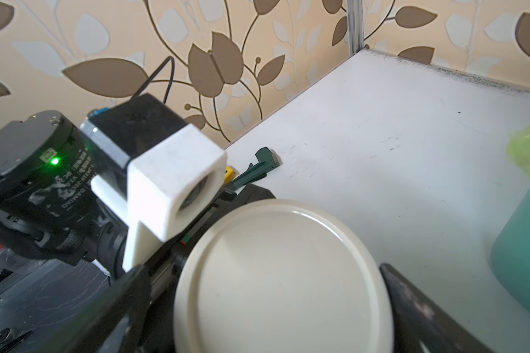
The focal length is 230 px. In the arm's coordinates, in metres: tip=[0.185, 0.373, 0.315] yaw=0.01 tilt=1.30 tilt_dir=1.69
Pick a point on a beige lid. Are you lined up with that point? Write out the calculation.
Beige lid: pixel (281, 288)
Going straight down, the gripper lands at: (259, 278)
Error right in the picture ≈ 0.009 m
Error up in the picture ≈ -0.004 m
Picture right, in the arm's axes = (cos(yaw), sin(yaw)) = (cos(0.01), sin(0.01)) = (1.000, 0.010)
Picture up, in the arm's axes = (-sin(yaw), cos(yaw)) = (-0.010, 1.000)
Move = error right · picture right + error up · picture up = 0.009 · (1.000, 0.010) + (-0.004) · (-0.010, 1.000) = (0.009, -0.004) m
Goal = tip + move = (0.185, 0.373) + (0.009, -0.004) = (0.194, 0.369) m
Distance to move = √(0.009² + (-0.004)²) = 0.010 m
Lined up (within 0.02 m)? 0.010 < 0.02, so yes
